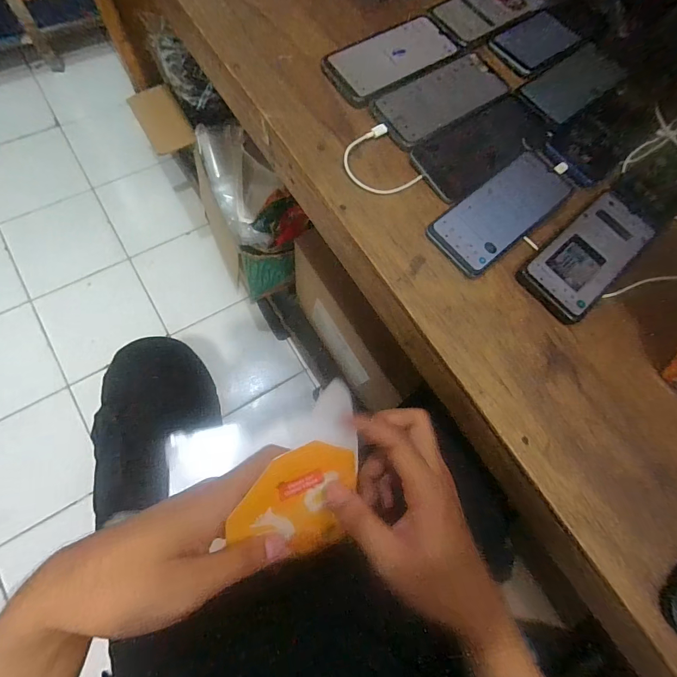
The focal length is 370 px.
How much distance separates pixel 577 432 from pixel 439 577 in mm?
203

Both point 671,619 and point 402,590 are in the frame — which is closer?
point 402,590

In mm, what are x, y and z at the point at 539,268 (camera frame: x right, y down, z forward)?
(210, -74, 390)

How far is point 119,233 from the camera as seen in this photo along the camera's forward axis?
3.922ft

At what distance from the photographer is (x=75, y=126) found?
1.316 m

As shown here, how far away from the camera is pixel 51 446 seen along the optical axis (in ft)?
3.345

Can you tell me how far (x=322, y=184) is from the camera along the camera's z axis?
40.8cm

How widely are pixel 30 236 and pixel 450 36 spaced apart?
4.299 ft

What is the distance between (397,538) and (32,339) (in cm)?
124.2

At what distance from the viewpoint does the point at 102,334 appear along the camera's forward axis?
1.102 meters

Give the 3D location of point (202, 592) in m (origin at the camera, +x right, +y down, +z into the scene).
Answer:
(-0.074, 0.138, 0.201)

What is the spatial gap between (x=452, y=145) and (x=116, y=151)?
1329mm

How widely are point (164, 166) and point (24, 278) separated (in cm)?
56.3

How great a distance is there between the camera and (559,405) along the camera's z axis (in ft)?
1.166

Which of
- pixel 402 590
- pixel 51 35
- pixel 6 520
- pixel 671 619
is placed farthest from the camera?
pixel 51 35

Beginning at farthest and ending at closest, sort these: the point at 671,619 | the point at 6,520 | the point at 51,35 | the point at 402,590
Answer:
1. the point at 51,35
2. the point at 6,520
3. the point at 671,619
4. the point at 402,590

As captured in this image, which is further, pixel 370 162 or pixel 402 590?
pixel 370 162

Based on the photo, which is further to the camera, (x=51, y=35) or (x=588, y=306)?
(x=51, y=35)

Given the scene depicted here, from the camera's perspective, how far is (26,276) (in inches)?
44.33

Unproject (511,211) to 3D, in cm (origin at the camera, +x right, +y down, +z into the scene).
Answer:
(18.6, -13.7, 40.2)

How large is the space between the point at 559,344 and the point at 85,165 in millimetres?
1526

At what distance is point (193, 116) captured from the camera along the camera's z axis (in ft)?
3.325

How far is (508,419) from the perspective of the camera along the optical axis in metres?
0.347
